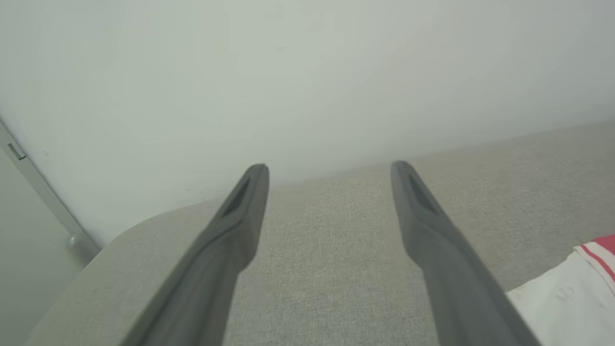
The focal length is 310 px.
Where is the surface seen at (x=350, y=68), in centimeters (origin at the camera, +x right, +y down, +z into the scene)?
(7.6, -18.5, 52.9)

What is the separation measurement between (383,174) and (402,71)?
22.3cm

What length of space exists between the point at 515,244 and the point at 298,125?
421 millimetres

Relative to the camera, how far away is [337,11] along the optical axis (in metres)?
0.485

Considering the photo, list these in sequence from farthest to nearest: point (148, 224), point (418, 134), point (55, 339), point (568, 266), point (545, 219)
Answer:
point (418, 134) > point (148, 224) > point (55, 339) > point (545, 219) > point (568, 266)

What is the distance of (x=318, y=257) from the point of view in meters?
0.309

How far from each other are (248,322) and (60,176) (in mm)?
636

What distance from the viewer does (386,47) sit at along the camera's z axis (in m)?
0.507

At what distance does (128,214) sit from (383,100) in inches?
23.73

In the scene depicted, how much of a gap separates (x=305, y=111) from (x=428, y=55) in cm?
24.2

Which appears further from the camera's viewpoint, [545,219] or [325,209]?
[325,209]

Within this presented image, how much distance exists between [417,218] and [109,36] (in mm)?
630

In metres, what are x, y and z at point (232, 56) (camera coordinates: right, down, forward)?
(-0.130, -0.201, 0.536)

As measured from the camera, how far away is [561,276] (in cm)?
21.6

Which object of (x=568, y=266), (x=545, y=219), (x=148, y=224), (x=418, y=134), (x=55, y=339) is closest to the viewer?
(x=568, y=266)

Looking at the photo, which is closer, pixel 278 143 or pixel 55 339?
pixel 55 339

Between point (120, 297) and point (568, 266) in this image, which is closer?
point (568, 266)

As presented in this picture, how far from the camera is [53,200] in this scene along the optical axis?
707mm

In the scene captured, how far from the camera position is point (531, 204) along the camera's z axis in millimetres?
283

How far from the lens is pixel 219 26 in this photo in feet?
1.680

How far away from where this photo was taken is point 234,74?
1.805 feet

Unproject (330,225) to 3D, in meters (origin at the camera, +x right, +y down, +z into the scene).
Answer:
(0.026, 0.058, 0.345)

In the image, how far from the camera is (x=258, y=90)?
562mm
